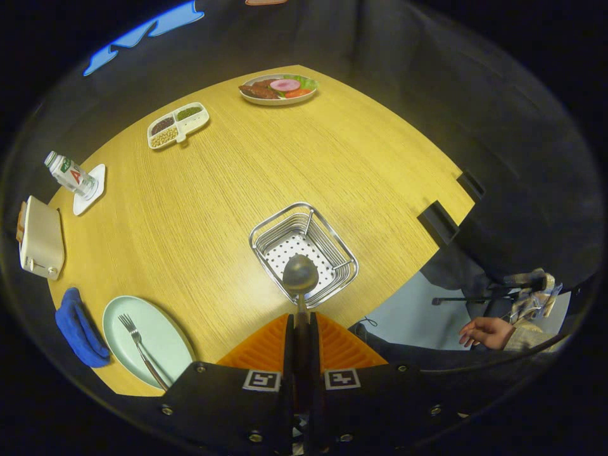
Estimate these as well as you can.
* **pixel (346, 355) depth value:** 8.2 centimetres
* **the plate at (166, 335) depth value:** 20.2 centimetres
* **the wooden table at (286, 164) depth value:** 33.6 centimetres
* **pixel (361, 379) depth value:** 5.6 centimetres
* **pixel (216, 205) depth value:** 29.9 centimetres
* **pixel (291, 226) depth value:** 27.2 centimetres
